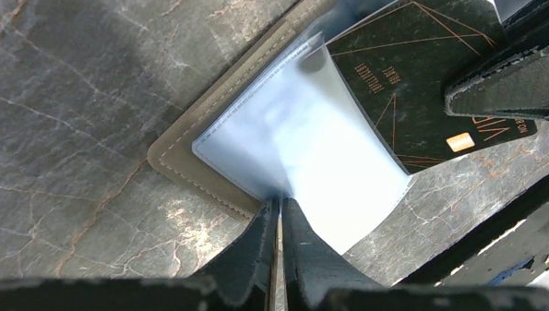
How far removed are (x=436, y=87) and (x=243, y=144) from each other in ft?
0.216

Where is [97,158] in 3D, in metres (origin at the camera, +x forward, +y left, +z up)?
(0.114, 0.050, -0.001)

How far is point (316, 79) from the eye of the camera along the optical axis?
0.127 metres

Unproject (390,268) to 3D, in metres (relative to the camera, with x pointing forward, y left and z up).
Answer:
(0.227, -0.067, -0.065)

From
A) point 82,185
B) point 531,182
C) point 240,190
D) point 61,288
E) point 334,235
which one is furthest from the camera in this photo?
point 531,182

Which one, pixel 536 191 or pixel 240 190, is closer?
pixel 240 190

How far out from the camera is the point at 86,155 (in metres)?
0.112

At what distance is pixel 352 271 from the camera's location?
0.275ft

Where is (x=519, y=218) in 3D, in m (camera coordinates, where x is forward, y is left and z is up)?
(0.269, -0.169, -0.043)

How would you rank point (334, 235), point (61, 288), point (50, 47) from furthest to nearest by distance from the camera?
point (334, 235), point (50, 47), point (61, 288)

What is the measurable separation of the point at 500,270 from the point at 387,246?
0.495 ft

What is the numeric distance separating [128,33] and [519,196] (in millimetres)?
251

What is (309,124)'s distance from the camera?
0.135 m

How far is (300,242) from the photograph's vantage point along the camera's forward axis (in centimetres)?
10.1

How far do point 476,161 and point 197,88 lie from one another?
15.6 centimetres

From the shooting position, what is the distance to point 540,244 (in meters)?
0.306

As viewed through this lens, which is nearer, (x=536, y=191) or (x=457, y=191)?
(x=457, y=191)

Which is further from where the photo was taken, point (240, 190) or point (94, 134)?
point (240, 190)

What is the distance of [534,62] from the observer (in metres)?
0.106

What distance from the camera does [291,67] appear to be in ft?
0.399

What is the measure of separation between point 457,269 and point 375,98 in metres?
0.188

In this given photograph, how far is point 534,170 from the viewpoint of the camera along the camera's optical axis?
0.239 metres

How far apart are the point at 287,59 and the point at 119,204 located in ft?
0.225
